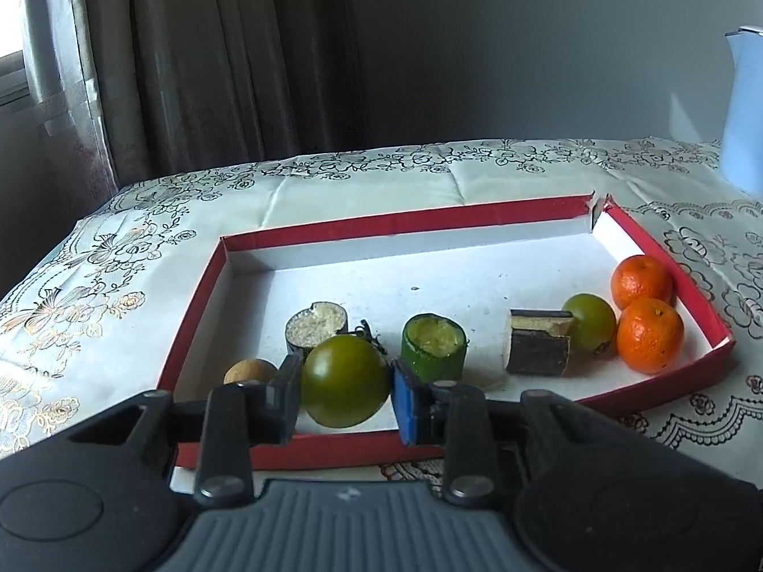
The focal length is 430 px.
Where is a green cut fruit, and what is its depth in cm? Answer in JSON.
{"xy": [434, 344], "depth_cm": 20.2}
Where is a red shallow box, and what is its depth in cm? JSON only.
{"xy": [466, 264], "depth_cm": 30.9}
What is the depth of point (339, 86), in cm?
120.3
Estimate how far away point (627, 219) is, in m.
0.282
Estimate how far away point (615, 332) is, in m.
0.208
